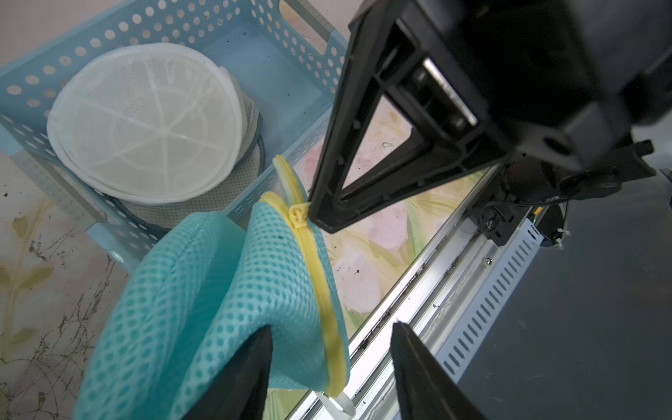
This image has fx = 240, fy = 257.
The distance from the camera to the yellow zipper at (319, 277) is 4 inches.
To point straight at the yellow zipper at (319, 277), the robot's hand shifts in its camera picture up.
